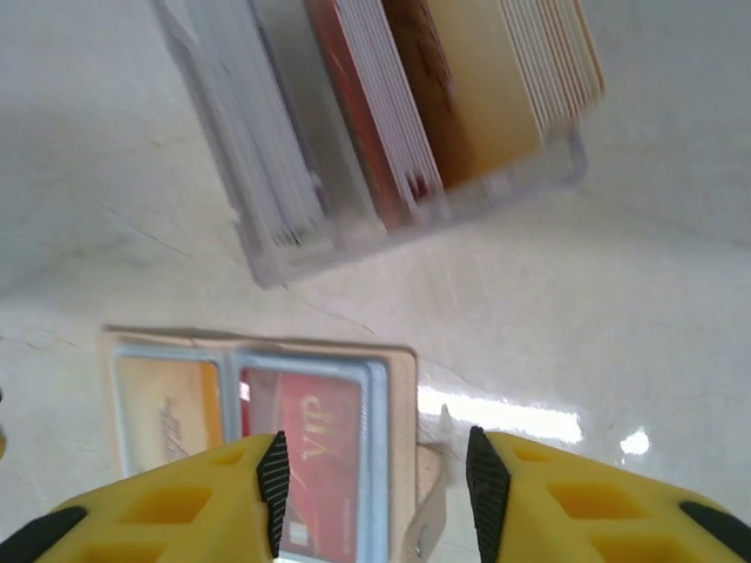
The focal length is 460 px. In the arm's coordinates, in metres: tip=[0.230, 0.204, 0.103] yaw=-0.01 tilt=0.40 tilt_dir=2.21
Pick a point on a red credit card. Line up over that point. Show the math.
Red credit card: at (317, 409)
Going straight down, the gripper lands at: (435, 337)
Gap right in the image ≈ -0.047 m
Gap up in the image ≈ -0.031 m
Image right, in the arm's axes = (cos(yaw), sin(yaw)) = (cos(-0.01), sin(-0.01)) = (1.000, -0.010)
Image up, in the arm's axes = (-sin(yaw), cos(yaw)) = (0.010, 1.000)
Move = gap right * image right + gap up * image up = -0.047 * (1.000, -0.010) + (-0.031) * (0.010, 1.000) = (-0.047, -0.031) m
Goal = tip + move = (0.230, 0.204) + (-0.047, -0.031) = (0.183, 0.173) m
Distance to move = sqrt((-0.047)^2 + (-0.031)^2) = 0.056 m
Lined up before the move (within 0.02 m)? 0.056 >= 0.02, so no
